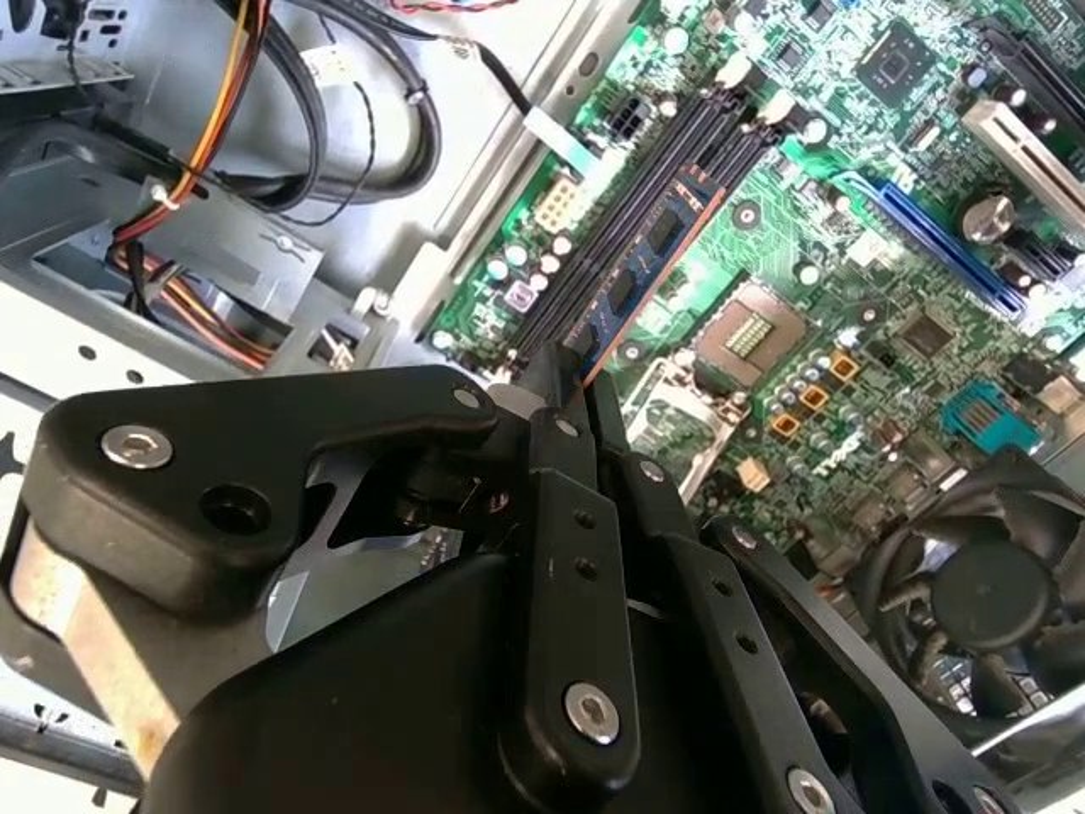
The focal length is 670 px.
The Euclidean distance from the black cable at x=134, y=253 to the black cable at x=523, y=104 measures 147 mm.
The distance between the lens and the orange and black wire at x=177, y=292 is 269 mm.
